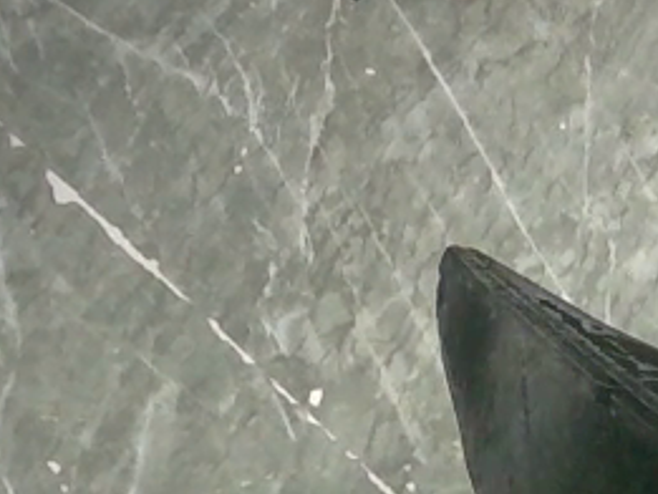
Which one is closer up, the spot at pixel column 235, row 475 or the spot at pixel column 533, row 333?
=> spot at pixel column 533, row 333
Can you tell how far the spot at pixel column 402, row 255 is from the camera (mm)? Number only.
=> 520
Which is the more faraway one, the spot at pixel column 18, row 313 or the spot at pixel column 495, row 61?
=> spot at pixel column 495, row 61
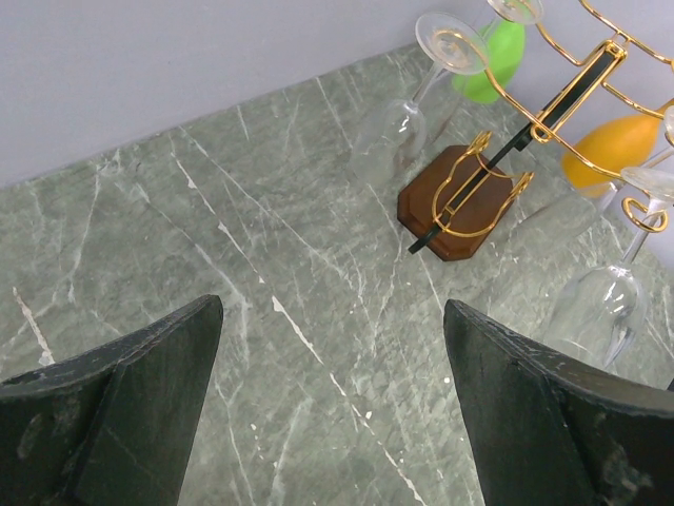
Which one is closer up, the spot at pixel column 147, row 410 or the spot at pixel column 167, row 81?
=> spot at pixel column 147, row 410
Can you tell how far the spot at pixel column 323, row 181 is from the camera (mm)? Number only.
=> 588
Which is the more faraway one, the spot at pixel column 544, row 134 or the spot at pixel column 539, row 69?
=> spot at pixel column 539, row 69
